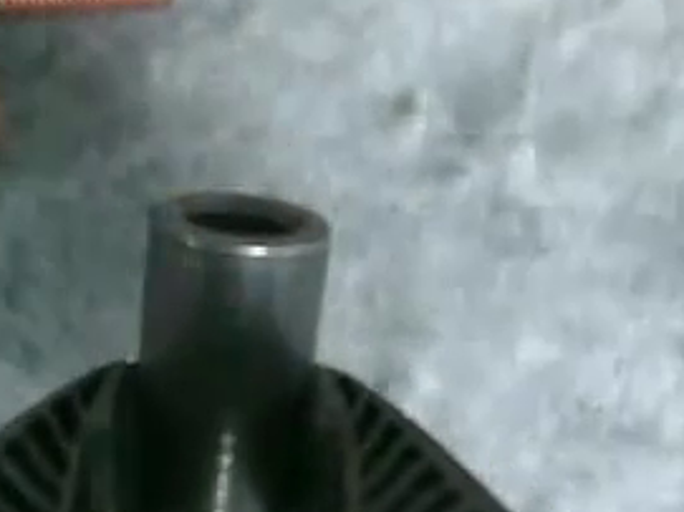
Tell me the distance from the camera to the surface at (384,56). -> 18.3 cm
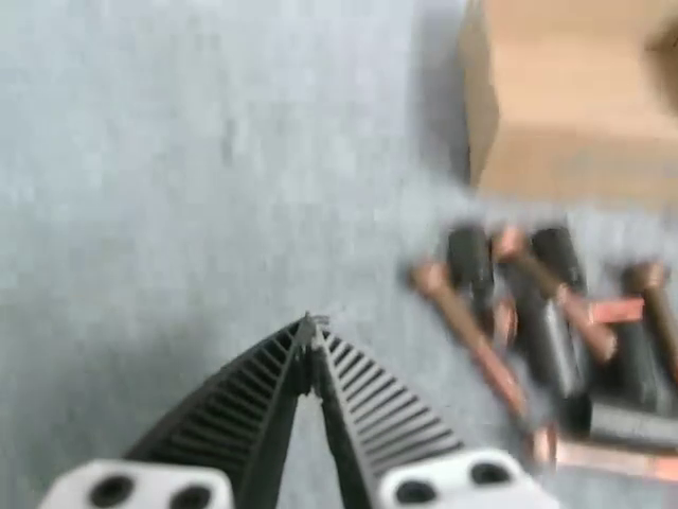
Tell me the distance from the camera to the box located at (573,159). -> 22.7 cm
